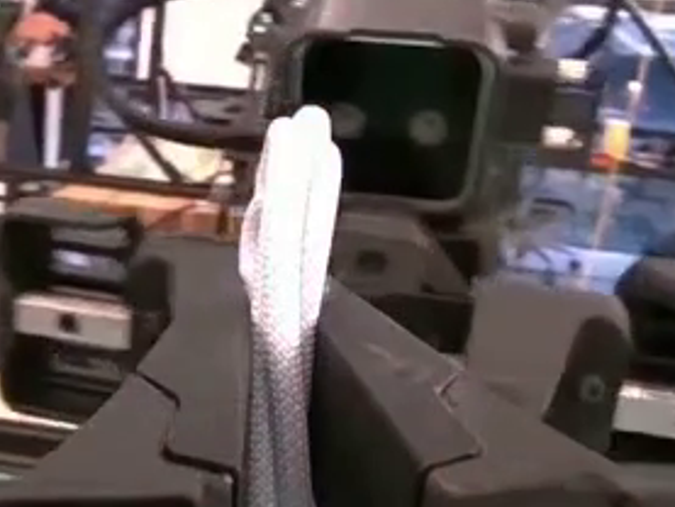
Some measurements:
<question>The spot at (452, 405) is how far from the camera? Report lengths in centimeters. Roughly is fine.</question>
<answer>7</answer>
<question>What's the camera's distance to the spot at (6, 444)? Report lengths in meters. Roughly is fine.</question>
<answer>0.57</answer>
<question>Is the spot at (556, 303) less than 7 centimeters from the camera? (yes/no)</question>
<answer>no</answer>
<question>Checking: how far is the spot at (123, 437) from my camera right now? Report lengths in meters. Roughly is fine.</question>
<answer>0.06</answer>
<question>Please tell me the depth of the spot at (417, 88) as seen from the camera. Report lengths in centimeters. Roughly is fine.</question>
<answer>16</answer>
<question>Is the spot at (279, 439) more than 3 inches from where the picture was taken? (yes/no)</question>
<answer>yes</answer>
